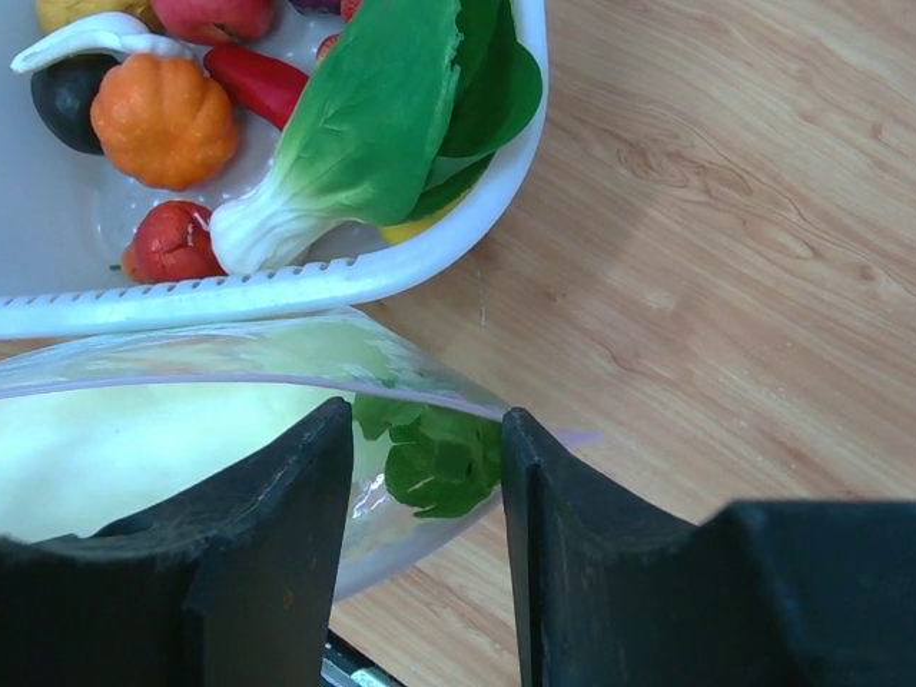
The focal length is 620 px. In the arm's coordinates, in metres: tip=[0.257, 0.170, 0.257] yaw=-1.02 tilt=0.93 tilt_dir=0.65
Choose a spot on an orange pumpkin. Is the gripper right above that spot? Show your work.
Orange pumpkin: at (166, 129)
Where the gripper would land: (424, 414)
Gap right in the image ≈ -0.185 m
Gap up in the image ≈ 0.152 m
Image right, in the arm's axes = (cos(yaw), sin(yaw)) = (cos(-1.02), sin(-1.02)) = (0.523, -0.852)
Image up, in the arm's axes = (-sin(yaw), cos(yaw)) = (0.852, 0.523)
Move = gap right * image right + gap up * image up = -0.185 * (0.523, -0.852) + 0.152 * (0.852, 0.523) = (0.033, 0.237) m
New position = tip + move = (0.257, 0.170) + (0.033, 0.237) = (0.290, 0.407) m
Distance to move = sqrt(0.033^2 + 0.237^2) = 0.239 m
Lined up (within 0.02 m)? 0.239 >= 0.02, so no
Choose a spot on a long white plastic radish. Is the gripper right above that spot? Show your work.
Long white plastic radish: at (112, 35)
Where the gripper would land: (424, 414)
Gap right in the image ≈ -0.222 m
Gap up in the image ≈ 0.213 m
Image right, in the arm's axes = (cos(yaw), sin(yaw)) = (cos(-1.02), sin(-1.02)) = (0.523, -0.852)
Image up, in the arm's axes = (-sin(yaw), cos(yaw)) = (0.852, 0.523)
Move = gap right * image right + gap up * image up = -0.222 * (0.523, -0.852) + 0.213 * (0.852, 0.523) = (0.065, 0.301) m
New position = tip + move = (0.257, 0.170) + (0.065, 0.301) = (0.322, 0.471) m
Distance to move = sqrt(0.065^2 + 0.301^2) = 0.308 m
Lined up (within 0.02 m)? 0.308 >= 0.02, so no
